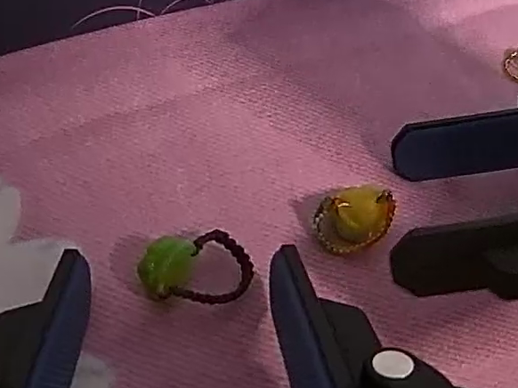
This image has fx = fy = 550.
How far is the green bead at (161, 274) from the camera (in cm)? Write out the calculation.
Physical span ≈ 1.6 cm
Endpoints: (151, 296), (181, 237)
Span in the image = √((181 - 151)² + (296 - 237)²) = 66 px
Depth = focal length · physical span / span in the image = 550 · 1.6 / 66 = 13.3 cm
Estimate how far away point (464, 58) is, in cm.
20.3
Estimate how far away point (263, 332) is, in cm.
12.5
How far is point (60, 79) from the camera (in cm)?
17.2
